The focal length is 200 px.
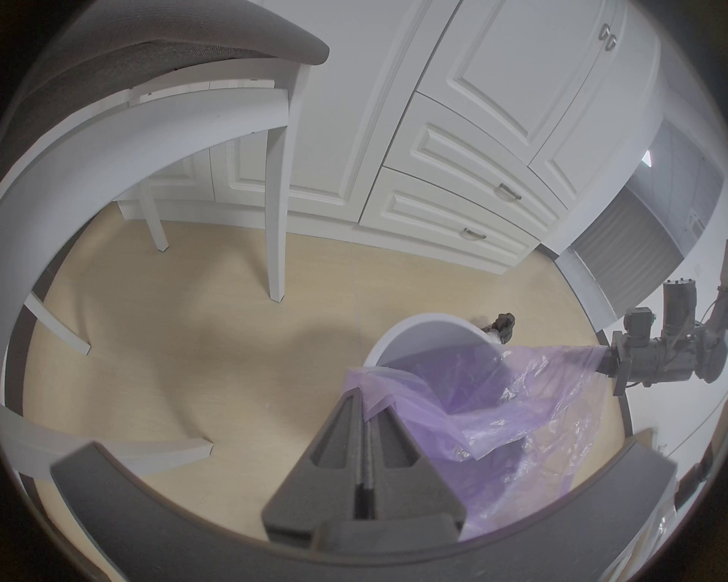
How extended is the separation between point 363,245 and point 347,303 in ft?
0.791

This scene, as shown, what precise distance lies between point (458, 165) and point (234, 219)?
62.9 cm

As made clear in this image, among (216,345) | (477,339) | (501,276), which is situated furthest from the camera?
(501,276)

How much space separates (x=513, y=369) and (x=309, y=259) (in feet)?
1.659

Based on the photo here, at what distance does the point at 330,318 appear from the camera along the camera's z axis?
0.447 metres

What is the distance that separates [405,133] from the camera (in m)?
0.352

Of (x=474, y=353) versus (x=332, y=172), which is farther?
(x=332, y=172)

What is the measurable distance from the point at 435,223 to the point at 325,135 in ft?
1.322

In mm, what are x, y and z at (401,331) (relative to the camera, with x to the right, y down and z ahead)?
(37, 40, 193)

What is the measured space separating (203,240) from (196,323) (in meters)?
0.256

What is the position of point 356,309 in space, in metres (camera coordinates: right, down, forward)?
(-0.018, 0.044, 0.484)

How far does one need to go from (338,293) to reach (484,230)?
21.63 inches

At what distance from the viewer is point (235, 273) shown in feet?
1.399

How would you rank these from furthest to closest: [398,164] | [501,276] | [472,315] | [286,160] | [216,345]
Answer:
[501,276] > [472,315] > [398,164] > [216,345] > [286,160]

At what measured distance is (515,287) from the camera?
873 millimetres

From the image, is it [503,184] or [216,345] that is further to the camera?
[503,184]

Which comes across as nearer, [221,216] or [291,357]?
[291,357]

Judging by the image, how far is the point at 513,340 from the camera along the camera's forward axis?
24.53 inches

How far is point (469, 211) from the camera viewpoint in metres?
0.544

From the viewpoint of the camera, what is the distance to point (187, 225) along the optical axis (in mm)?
446

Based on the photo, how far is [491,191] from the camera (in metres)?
0.479

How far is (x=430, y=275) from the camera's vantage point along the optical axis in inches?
26.23

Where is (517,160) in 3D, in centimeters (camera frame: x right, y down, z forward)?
(42.5, -36.4, 39.1)
